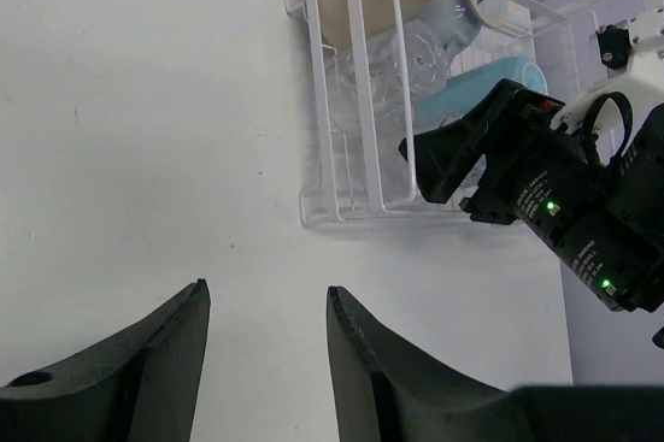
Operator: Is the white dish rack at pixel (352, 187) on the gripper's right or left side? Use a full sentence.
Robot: To bring the tool in line with the white dish rack at pixel (352, 187), nudge it right.
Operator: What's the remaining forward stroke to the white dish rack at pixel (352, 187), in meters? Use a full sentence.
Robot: The forward distance from the fingertips along the tool axis to the white dish rack at pixel (352, 187) is 0.289 m.
